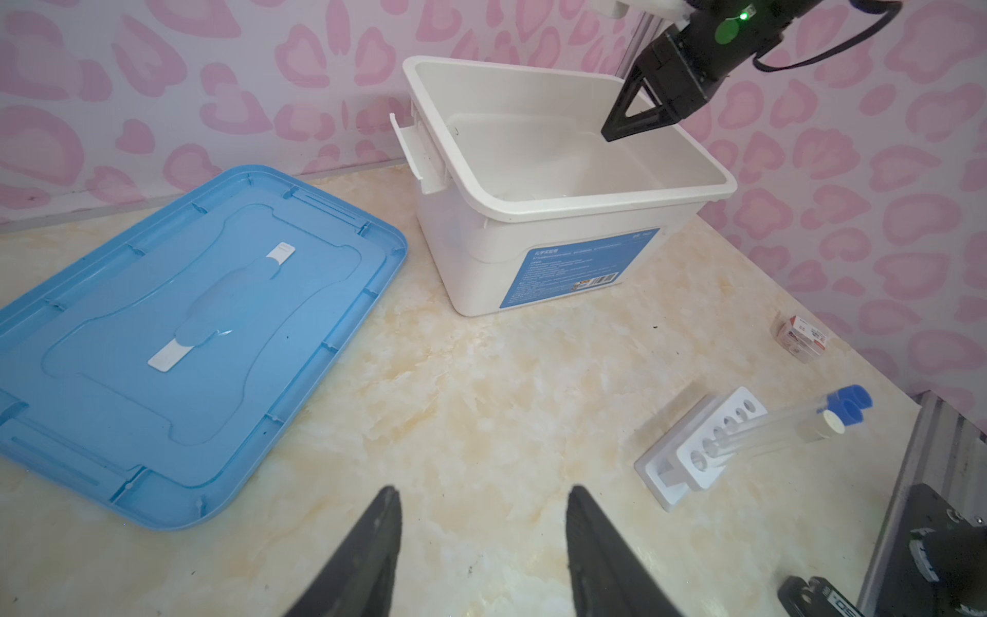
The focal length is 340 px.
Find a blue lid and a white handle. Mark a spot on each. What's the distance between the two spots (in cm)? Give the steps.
Blue lid: pixel (169, 350), depth ≈ 30.3 cm
White handle: pixel (426, 163), depth ≈ 31.0 cm
Gap across the image ≈ 27.4 cm
Depth gap = 31.0 − 30.3 = 0.7 cm
Total distance = √(gap across the image² + depth gap²) = √(27.4² + 0.7²) = 27.4 cm
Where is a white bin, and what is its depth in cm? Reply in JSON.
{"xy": [546, 209], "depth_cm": 26.6}
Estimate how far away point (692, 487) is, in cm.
31.0
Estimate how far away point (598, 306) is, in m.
0.470
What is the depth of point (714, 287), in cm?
55.8
